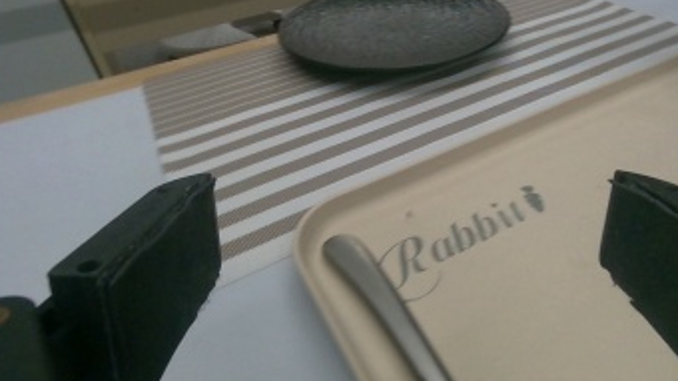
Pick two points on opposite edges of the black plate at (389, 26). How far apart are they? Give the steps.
Actual size ≈ 19.7 cm
Edge pixels: (282, 26), (507, 26)
Size in pixels = 507 − 282 = 225 px
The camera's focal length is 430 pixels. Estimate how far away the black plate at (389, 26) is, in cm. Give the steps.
Distance from the camera = focal length × actual size / size in pixels = 430 × 19.7 / 225 = 37.6 cm
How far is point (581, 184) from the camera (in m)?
0.23
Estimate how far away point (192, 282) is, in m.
0.08
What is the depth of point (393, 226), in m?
0.22
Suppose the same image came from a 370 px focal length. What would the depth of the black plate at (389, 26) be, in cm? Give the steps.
Distance from the camera = focal length × actual size / size in pixels = 370 × 19.7 / 225 = 32.4 cm
